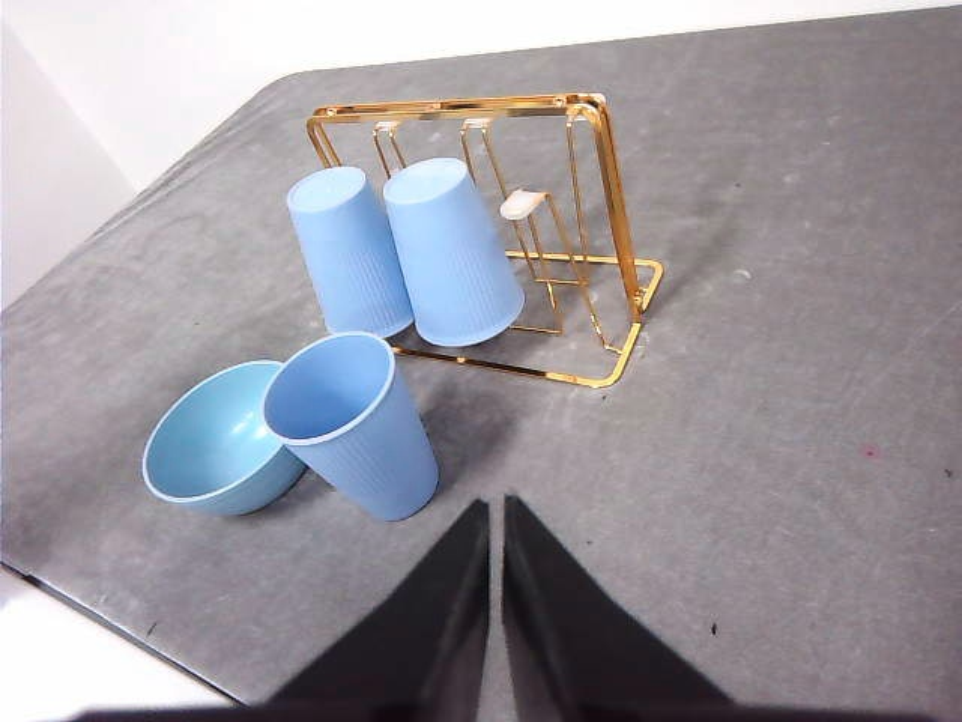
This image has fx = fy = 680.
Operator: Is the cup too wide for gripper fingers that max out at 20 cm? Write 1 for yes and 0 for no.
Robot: 0
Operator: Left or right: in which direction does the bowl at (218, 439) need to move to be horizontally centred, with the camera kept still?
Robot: right
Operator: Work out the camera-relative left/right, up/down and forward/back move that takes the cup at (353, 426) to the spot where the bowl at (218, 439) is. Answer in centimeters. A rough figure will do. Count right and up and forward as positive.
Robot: (-13, -3, 16)
